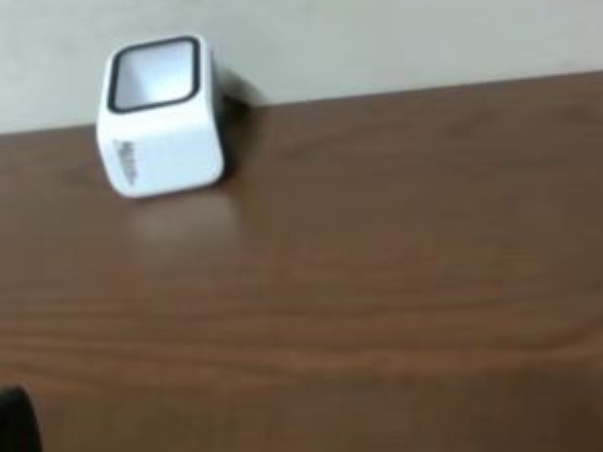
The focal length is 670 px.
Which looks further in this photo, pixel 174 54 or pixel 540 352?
pixel 174 54

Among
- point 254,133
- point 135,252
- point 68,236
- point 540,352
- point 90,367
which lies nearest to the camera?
point 540,352

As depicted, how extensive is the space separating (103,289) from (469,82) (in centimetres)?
34.9

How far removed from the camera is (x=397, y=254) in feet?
1.287

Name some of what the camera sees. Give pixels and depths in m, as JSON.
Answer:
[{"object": "desk", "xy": [577, 266], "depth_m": 0.349}]

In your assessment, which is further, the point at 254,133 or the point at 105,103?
the point at 254,133

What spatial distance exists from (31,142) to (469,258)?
46.3 cm

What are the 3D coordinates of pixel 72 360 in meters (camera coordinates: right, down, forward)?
(-0.124, 0.073, 0.378)

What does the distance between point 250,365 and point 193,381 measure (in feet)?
0.097

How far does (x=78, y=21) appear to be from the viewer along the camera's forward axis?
61.1 centimetres

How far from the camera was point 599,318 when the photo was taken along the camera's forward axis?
31.5 centimetres

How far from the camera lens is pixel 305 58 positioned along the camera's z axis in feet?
1.943

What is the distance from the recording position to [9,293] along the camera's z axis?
44.8 cm

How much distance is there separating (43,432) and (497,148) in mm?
337

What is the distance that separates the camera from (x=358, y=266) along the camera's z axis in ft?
1.284

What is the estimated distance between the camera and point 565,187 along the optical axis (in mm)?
414

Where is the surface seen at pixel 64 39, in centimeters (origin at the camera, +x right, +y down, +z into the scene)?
(-21.5, -17.1, 62.4)

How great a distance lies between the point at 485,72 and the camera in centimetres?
56.9
